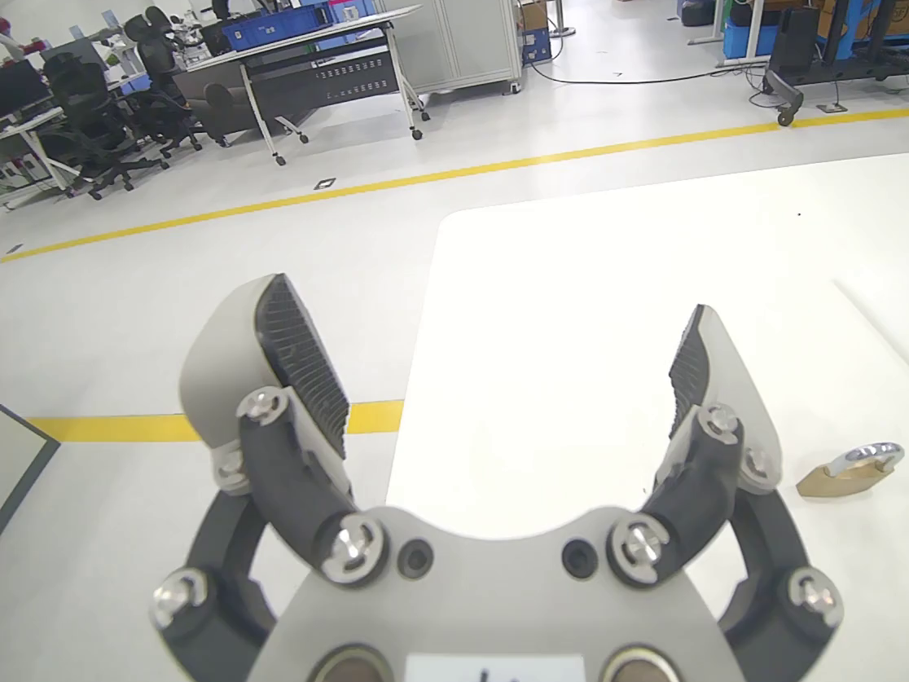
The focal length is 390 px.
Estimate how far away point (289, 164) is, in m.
2.798
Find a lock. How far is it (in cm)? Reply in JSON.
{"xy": [846, 473], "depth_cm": 21.4}
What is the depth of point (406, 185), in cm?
222.4
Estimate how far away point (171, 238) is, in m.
2.313
